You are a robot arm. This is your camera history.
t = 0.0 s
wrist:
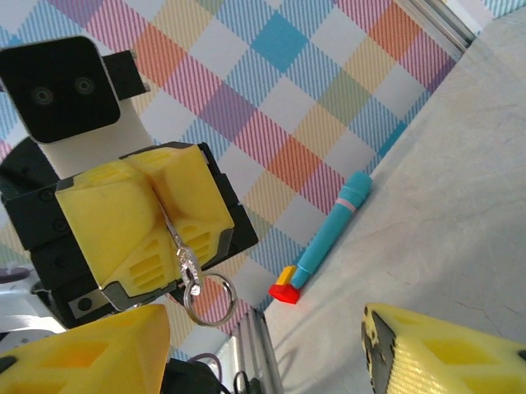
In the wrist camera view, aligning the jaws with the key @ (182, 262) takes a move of 26 millimetres left and 10 millimetres up.
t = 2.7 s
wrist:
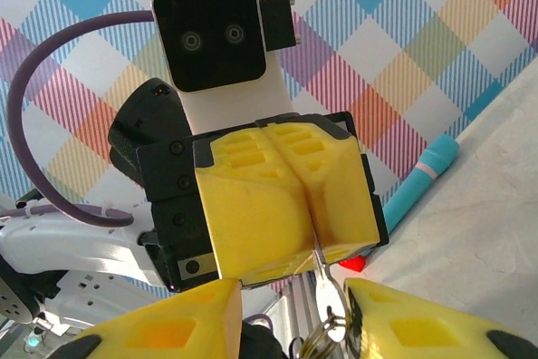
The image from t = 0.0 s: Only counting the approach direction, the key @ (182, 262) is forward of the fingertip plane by 14 millimetres.
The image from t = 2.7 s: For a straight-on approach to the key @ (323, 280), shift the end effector 8 millimetres right and 8 millimetres up.
